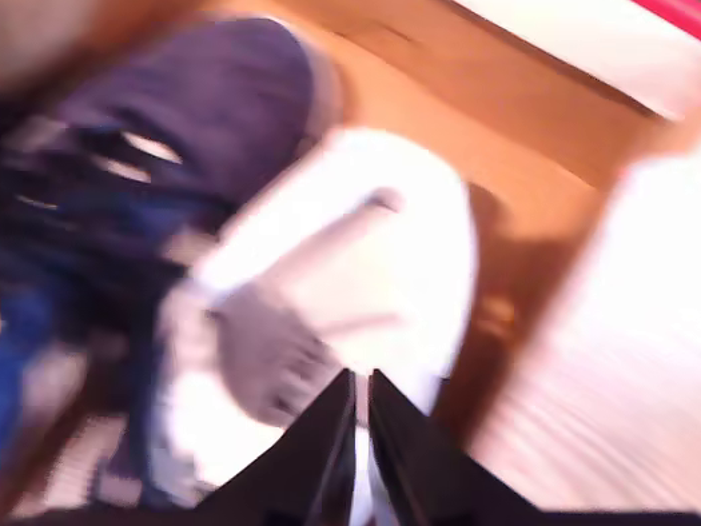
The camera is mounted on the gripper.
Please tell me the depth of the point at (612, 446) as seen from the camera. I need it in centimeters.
That's 24.5 cm.
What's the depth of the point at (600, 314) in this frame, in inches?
Looks like 10.1 in.
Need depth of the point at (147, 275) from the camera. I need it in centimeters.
Maybe 23.8 cm.
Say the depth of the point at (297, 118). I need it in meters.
Looks like 0.266 m.
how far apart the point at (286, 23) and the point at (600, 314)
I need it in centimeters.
It's about 19.0 cm.
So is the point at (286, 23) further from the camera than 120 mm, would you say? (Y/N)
Y
